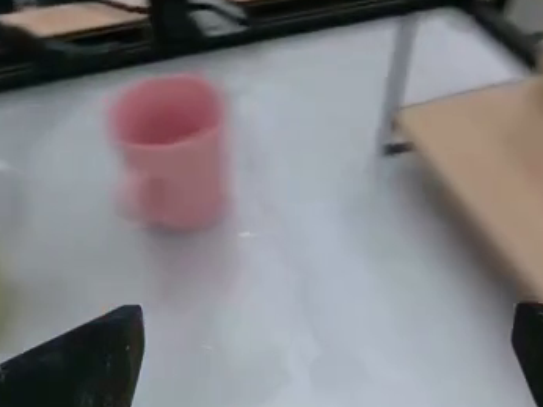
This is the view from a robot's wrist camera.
Question: How far must the end effector move forward until its tips are level with the pink mug located at x=171, y=150 in meters? A rough figure will do. Just the number.
Answer: 0.24

Question: Give me the side offset to the pink mug located at x=171, y=150, measured from the fingertips. Report lengths in meters. A rough figure will do.
Answer: left by 0.08

